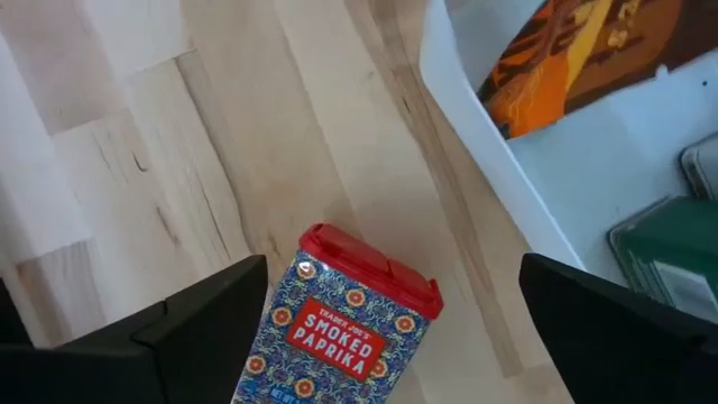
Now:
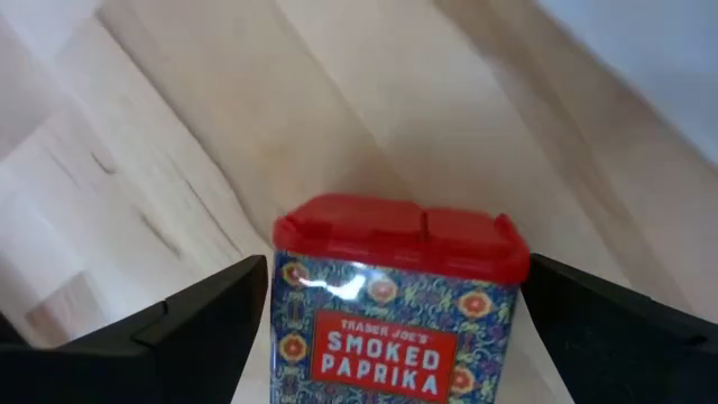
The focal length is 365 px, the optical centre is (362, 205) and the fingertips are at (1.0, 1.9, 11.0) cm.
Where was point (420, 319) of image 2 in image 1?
[369, 323]
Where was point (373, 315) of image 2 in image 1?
[342, 312]
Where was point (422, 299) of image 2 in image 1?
[376, 311]
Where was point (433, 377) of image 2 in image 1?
[362, 362]
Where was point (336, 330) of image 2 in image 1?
[314, 314]
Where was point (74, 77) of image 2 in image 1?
[140, 96]
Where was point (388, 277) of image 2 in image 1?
[362, 291]
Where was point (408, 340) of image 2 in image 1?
[357, 334]
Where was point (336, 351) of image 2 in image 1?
[308, 327]
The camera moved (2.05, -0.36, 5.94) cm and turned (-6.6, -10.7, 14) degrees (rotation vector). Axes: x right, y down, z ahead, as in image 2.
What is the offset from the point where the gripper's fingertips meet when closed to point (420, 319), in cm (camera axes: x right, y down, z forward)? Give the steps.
Same point in image 1: (369, 323)
Lens distortion: small
With the camera's turn undone = (369, 323) rotated by (6.6, 10.7, -14) degrees = (460, 267)
Shift in y = 267 - 319 = -52 px
Pixels from centre = 267 - 205 = 62 px
Depth = (focal length * move down - pixels from centre * move ahead) / shift = (365 * (-0.36) - 62 * 5.94) / (-52) = (-131.4 - 368.28) / (-52) = -499.68 / (-52) = 9.6 cm
Right of the camera = (x - centre x) * depth / focal length = (420 - 362) * 9.6 / 365 = 1.5 cm
Down from the camera = (y - centre y) * depth / focal length = (319 - 205) * 9.6 / 365 = 3.0 cm
From the fingertips = (right, down, depth) - fingertips = (1.5, 3.0, 9.6) - (1.0, 1.9, 11.0) = (0.5, 1.1, -1.4) cm
Would the fingertips close on that exact spot? yes
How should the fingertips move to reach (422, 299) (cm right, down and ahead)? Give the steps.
Same point in image 1: (376, 311)
Lens distortion: small
With the camera's turn undone = (376, 311) rotated by (6.6, 10.7, -14) degrees = (464, 255)
Shift in y = 255 - 299 = -44 px
Pixels from centre = 255 - 205 = 50 px
Depth = (focal length * move down - pixels from centre * move ahead) / shift = (365 * (-0.36) - 50 * 5.94) / (-44) = (-131.4 - 297) / (-44) = -428.4 / (-44) = 9.7 cm
Right of the camera = (x - centre x) * depth / focal length = (422 - 362) * 9.7 / 365 = 1.6 cm
Down from the camera = (y - centre y) * depth / focal length = (299 - 205) * 9.7 / 365 = 2.5 cm
From the fingertips = (right, down, depth) - fingertips = (1.6, 2.5, 9.7) - (1.0, 1.9, 11.0) = (0.6, 0.6, -1.3) cm
Would the fingertips close on that exact spot? yes
